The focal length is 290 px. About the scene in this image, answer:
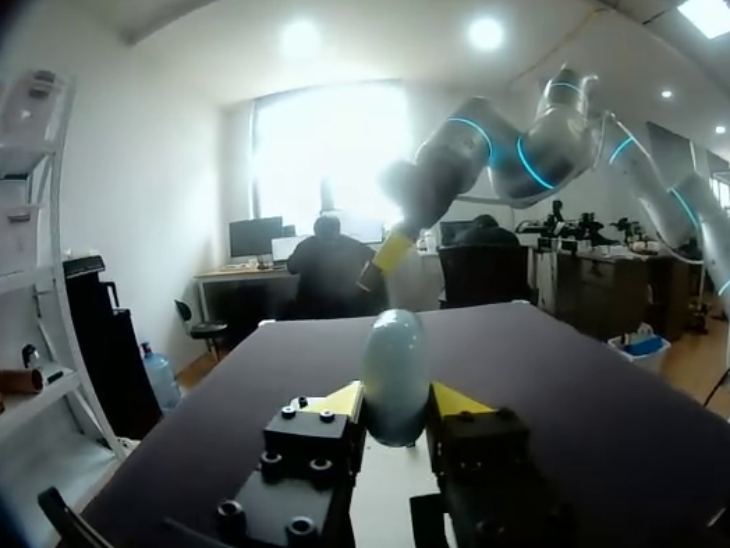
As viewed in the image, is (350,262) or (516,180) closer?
(516,180)

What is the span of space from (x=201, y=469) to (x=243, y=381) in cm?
20.2

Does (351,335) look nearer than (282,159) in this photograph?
Yes

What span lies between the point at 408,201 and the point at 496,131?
197 millimetres

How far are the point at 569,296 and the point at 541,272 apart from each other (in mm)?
473

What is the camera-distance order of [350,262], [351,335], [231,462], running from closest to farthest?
1. [231,462]
2. [351,335]
3. [350,262]

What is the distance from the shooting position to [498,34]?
1.565m

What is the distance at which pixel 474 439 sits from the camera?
66 millimetres

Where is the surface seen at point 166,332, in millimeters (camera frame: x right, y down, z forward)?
(-1526, 436, 1832)

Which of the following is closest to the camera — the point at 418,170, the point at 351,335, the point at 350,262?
the point at 418,170

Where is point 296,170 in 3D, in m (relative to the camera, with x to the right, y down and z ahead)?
(-0.700, -1.017, 2.739)

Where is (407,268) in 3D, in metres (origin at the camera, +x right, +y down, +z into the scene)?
(0.350, -0.046, 2.406)

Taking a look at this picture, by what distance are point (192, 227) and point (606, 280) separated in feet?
10.129

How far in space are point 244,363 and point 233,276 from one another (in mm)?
1778

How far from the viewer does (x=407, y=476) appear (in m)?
0.204

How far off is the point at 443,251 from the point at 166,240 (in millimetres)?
2007

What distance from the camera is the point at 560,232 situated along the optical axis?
160.9 centimetres

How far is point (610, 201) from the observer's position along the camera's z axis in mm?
2264

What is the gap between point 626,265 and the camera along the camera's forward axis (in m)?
1.130

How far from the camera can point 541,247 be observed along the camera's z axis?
6.690 feet

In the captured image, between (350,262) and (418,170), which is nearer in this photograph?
(418,170)

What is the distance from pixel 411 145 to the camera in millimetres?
2602

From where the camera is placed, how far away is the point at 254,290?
249.7 centimetres
